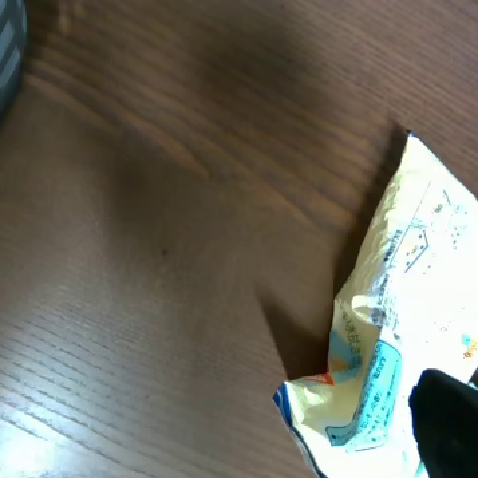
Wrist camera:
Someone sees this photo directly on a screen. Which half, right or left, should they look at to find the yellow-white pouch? Right
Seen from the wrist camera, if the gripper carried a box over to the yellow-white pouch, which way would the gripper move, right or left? Right
